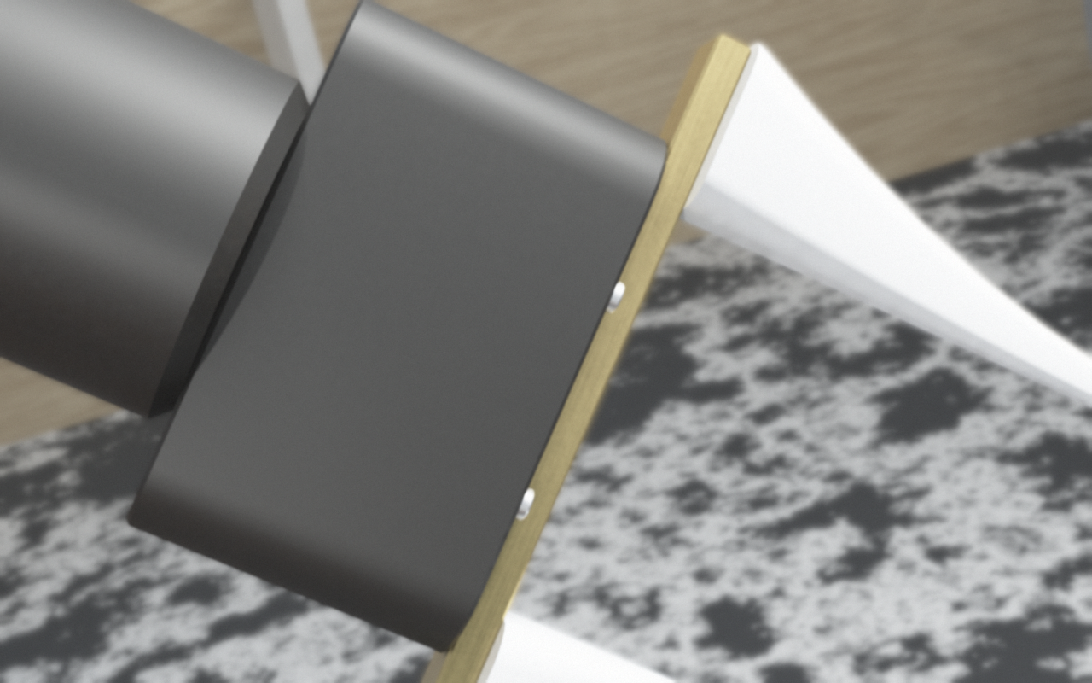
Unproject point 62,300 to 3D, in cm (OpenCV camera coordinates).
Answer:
(-6.5, -0.5, 21.1)

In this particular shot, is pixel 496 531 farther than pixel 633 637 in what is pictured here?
No

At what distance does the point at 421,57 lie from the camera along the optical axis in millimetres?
230

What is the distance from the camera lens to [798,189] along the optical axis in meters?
0.242

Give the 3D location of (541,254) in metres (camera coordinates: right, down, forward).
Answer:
(-0.001, -0.013, 0.232)

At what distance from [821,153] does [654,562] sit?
191.4 cm

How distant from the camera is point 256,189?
21.3cm

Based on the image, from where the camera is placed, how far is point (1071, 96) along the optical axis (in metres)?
3.606

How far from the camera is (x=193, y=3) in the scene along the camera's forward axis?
3.124 metres

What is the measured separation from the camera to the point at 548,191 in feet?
0.762

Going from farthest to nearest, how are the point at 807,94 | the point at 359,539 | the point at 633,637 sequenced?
the point at 807,94
the point at 633,637
the point at 359,539

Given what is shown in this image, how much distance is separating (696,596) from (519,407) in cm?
181.9

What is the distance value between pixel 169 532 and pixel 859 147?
3.414m

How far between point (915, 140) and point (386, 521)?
3.464 m

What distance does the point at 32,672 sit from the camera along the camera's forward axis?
2.260m

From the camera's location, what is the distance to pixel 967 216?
319.1 cm

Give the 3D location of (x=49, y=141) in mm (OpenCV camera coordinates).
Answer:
(-65, -26, 206)

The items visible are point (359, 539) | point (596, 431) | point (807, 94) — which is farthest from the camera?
point (807, 94)

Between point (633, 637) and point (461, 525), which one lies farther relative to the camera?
point (633, 637)

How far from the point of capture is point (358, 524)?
0.750 feet

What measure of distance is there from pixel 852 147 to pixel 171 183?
134.60 inches

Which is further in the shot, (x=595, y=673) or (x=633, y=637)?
(x=633, y=637)

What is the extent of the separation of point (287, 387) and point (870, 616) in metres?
1.727
